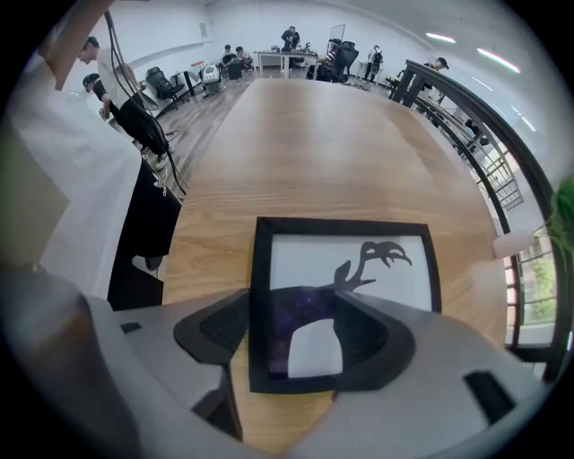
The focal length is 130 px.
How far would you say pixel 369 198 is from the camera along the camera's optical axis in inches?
5.74

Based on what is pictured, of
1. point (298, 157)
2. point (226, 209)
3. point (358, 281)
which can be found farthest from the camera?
point (298, 157)

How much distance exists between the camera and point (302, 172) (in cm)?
16.0

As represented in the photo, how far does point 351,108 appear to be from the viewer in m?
0.256

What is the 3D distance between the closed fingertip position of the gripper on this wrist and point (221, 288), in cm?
5.6

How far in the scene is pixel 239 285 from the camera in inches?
4.18

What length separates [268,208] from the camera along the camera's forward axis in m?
0.139

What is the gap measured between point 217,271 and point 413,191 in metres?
0.266

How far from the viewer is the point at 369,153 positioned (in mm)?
182

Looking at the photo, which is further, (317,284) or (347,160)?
(347,160)

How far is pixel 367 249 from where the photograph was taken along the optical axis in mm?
108

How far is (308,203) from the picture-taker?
0.465ft

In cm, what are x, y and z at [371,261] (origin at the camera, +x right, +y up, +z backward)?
(7.2, -3.1, -10.5)

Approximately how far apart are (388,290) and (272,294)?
0.342 ft

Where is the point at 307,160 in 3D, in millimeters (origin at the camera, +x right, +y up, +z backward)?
(24, 86, -169)

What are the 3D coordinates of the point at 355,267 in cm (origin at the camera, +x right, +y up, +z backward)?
(5.5, -3.5, -10.4)

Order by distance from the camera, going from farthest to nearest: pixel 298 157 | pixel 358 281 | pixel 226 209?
1. pixel 298 157
2. pixel 226 209
3. pixel 358 281

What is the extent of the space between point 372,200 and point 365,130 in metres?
0.179

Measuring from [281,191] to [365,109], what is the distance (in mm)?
359

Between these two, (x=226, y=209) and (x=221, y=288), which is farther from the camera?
(x=226, y=209)

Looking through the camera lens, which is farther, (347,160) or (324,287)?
(347,160)

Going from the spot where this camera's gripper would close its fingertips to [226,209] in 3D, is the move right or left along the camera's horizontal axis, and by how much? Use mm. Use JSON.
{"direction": "left", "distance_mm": 61}

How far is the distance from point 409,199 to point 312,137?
0.171m

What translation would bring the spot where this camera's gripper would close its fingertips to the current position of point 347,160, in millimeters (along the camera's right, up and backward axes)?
(89, 146, -66)

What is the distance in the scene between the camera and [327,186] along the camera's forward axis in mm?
152

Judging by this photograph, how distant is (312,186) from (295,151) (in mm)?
67
